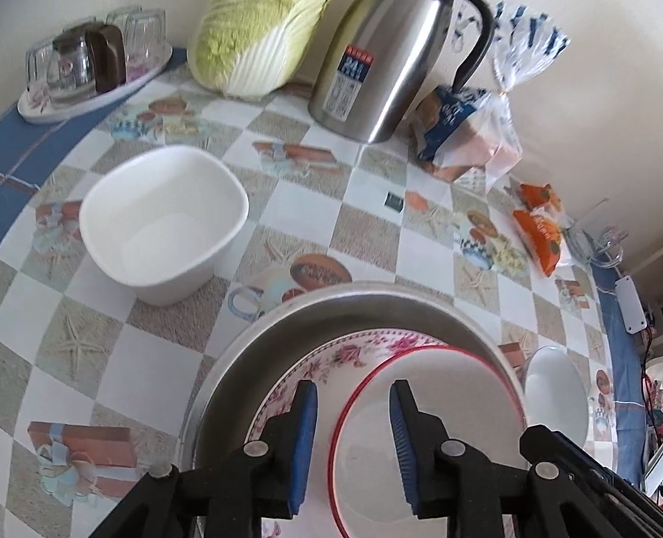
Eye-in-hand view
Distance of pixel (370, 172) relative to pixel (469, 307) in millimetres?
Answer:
About 188 mm
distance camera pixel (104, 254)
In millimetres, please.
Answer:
About 170 mm
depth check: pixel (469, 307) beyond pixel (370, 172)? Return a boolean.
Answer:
False
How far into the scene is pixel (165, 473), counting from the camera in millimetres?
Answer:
About 61 mm
